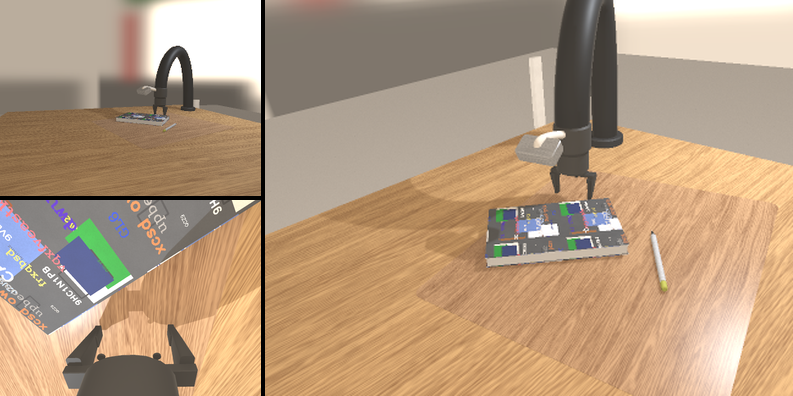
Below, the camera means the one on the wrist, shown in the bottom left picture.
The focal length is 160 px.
Along the camera's viewing axis, how much farther is the surface at (217, 324) than the surface at (93, 261)?
4.0 cm.
Along the camera's viewing axis, how much farther is the surface at (256, 316) than the surface at (90, 229)?
4.1 cm.
Along the camera's viewing axis, how much farther is the surface at (107, 342) than the surface at (242, 227)?
5.9 cm.
